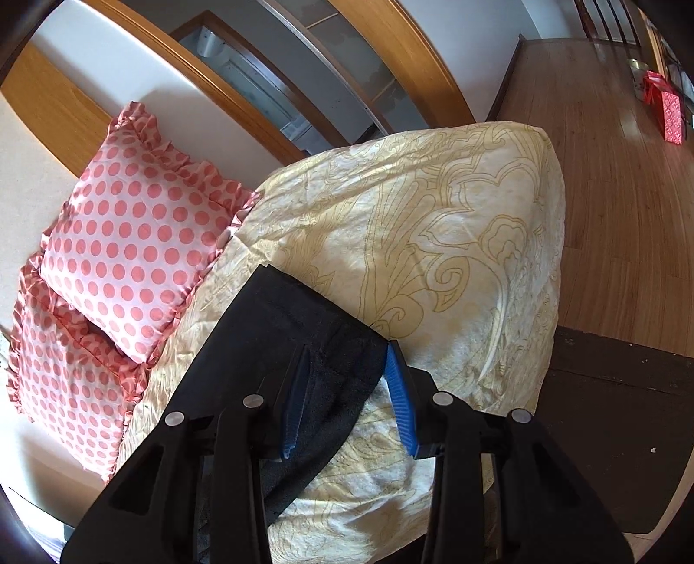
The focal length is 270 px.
Does pixel (446, 223) or pixel (374, 118) sit farther from the camera? Answer in a sentence.

My answer is pixel (374, 118).

In this picture, how far from the camera is the cream quilt at (456, 226)? Answer in a sentence.

It's roughly 14.4 cm from the lens.

How much farther from the camera is pixel (316, 77) than pixel (367, 285)? Tell me briefly.

177.2 cm, approximately.

What's the z-distance of pixel (404, 81) from the camera? Answer in a sentence.

Pixel (404, 81) sits about 113.2 cm away.

